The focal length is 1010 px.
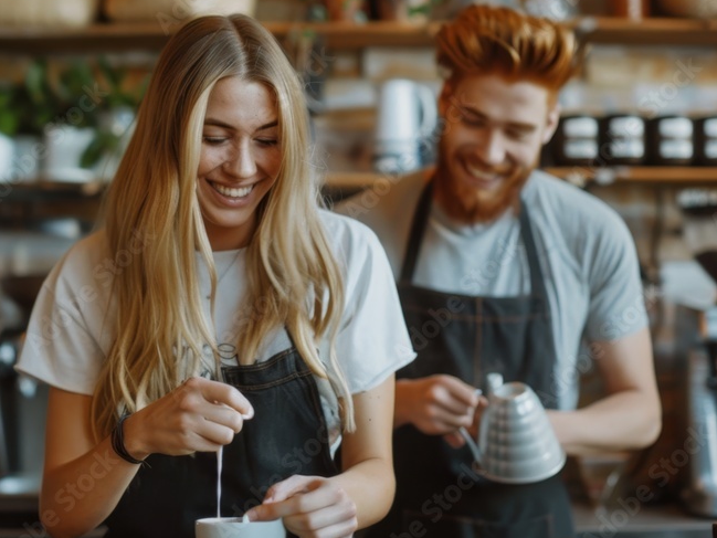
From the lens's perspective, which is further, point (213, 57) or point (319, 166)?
point (319, 166)

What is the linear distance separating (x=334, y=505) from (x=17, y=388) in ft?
5.56

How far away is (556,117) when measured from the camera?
6.85ft

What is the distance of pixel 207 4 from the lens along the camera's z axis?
2638mm

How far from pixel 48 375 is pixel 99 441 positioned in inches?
4.5

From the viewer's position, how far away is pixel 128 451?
1.20m

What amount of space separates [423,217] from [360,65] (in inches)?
38.6

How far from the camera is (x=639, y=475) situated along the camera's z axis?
2.74 metres

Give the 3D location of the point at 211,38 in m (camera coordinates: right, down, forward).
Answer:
(-0.20, -0.31, 1.35)

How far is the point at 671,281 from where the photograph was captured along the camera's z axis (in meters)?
2.92

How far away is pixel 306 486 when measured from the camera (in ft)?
3.73

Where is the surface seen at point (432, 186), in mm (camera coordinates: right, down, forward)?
(156, -175, 2138)

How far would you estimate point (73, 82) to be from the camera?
2.76 meters

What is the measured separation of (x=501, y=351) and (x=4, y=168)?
4.79 feet

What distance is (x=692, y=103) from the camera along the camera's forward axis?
9.67ft

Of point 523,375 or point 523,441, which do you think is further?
point 523,375

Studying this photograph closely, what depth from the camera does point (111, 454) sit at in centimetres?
123

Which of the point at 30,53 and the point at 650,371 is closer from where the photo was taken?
the point at 650,371

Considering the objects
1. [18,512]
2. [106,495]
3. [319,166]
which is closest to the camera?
[106,495]

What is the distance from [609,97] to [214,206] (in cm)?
187

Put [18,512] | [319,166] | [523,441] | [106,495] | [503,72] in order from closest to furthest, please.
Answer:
[106,495] < [523,441] < [503,72] < [18,512] < [319,166]

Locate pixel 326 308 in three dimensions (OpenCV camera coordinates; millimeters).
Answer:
(-45, 55, 1401)

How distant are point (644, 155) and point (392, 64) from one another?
29.7 inches
